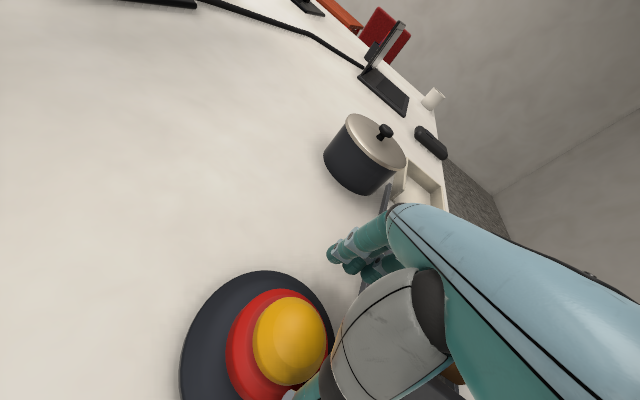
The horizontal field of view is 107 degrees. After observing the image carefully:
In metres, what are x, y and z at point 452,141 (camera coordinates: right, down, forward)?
(2.160, -0.954, 3.858)

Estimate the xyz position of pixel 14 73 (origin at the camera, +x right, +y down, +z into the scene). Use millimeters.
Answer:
(-276, -114, 214)

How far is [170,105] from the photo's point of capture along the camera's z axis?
0.292 metres

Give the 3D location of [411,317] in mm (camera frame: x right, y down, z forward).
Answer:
(29, 38, 76)

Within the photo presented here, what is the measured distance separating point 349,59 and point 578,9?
12.119ft

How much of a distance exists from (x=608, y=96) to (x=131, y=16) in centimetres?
482.2

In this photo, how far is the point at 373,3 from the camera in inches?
128.58

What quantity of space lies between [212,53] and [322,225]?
1.205 ft

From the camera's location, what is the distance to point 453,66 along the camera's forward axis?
333.9 centimetres

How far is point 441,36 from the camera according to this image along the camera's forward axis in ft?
10.533

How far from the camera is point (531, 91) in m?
3.200

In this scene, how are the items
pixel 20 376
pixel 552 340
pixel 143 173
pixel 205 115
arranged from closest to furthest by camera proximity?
pixel 552 340 → pixel 20 376 → pixel 143 173 → pixel 205 115

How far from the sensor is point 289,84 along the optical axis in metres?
0.516

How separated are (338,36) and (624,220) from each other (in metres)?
3.268

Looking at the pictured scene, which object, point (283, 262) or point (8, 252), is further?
point (283, 262)

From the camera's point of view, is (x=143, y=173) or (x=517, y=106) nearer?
(x=143, y=173)

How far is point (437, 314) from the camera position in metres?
0.073

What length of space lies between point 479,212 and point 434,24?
102.07 inches

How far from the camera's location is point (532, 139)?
3.482m

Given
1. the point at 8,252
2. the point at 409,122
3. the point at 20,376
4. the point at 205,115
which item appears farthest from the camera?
the point at 409,122

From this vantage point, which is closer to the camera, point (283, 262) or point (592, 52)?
point (283, 262)

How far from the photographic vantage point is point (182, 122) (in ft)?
0.940

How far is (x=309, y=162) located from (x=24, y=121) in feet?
0.962
